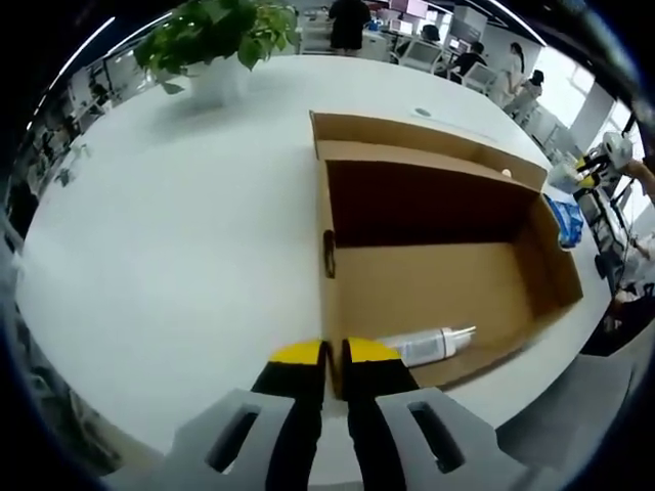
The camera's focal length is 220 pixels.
Looking through the camera, the white bottle @ 430,344 is about 15 cm away.
The camera sees the brown shoe box @ 440,286 at a depth of 20 cm.
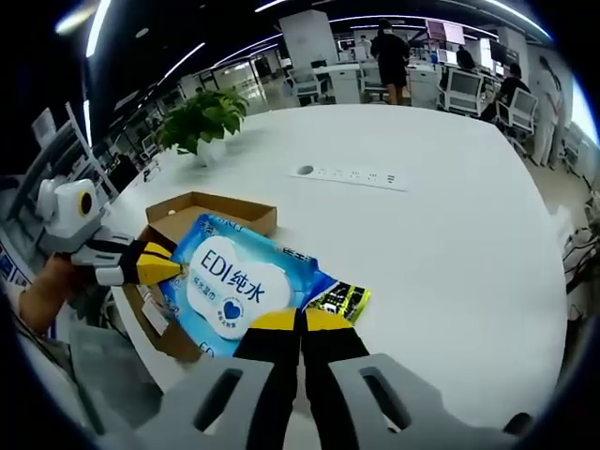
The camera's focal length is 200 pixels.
Looking through the camera, the white table @ 450,225 is about 28 cm away.
The camera sees the spot at 277,276 at a depth of 14 cm.
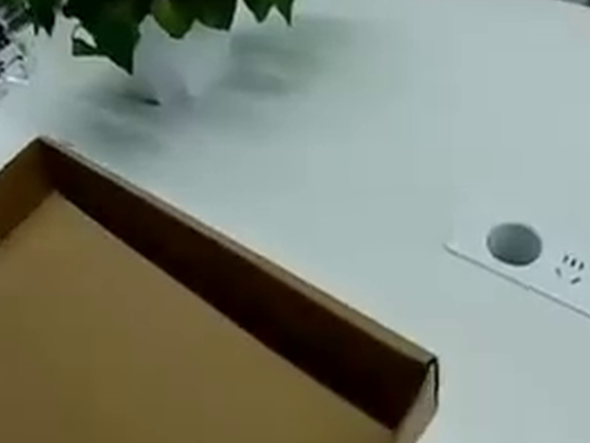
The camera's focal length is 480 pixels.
Looking through the camera, the spot at 570,159 is about 37 cm away.
The camera sees the spot at 272,369 at a depth of 18 cm.
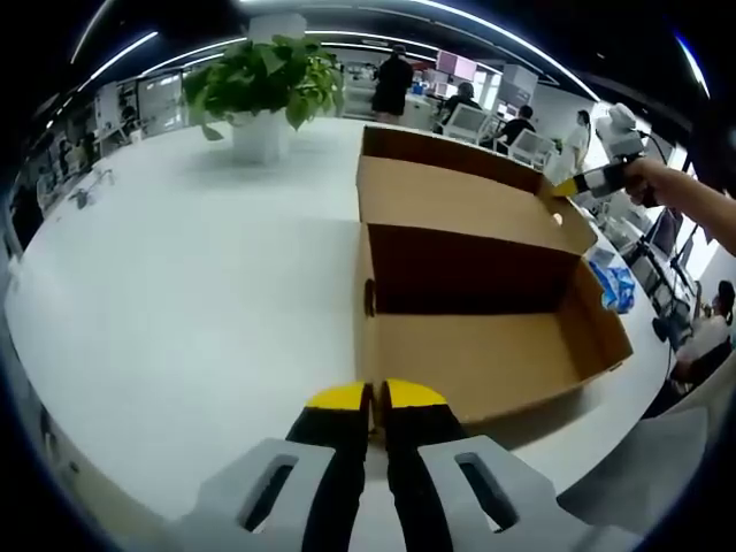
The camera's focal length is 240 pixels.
Looking through the camera, the potted plant @ 267,86 is about 31 cm away.
The camera sees the spot at 537,430 at a depth of 17 cm.
